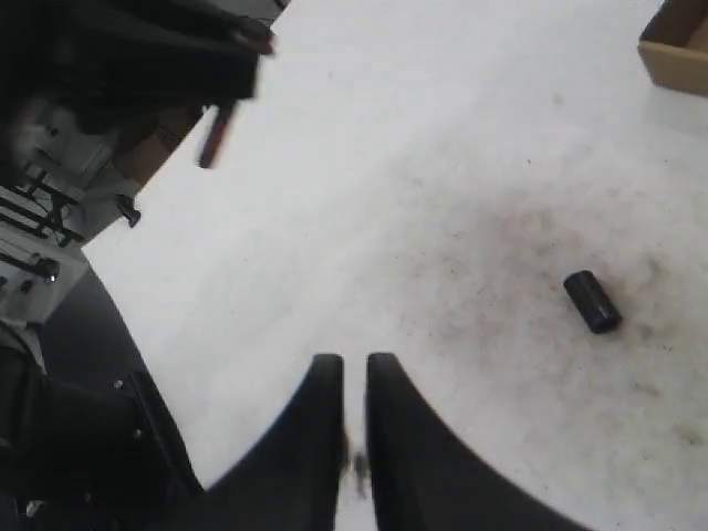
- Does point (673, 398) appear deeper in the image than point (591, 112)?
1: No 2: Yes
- 1
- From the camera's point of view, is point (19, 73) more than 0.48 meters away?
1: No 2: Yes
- 1
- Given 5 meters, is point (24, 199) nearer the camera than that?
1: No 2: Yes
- 2
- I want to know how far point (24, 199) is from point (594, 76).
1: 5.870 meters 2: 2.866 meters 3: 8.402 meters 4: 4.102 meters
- 2
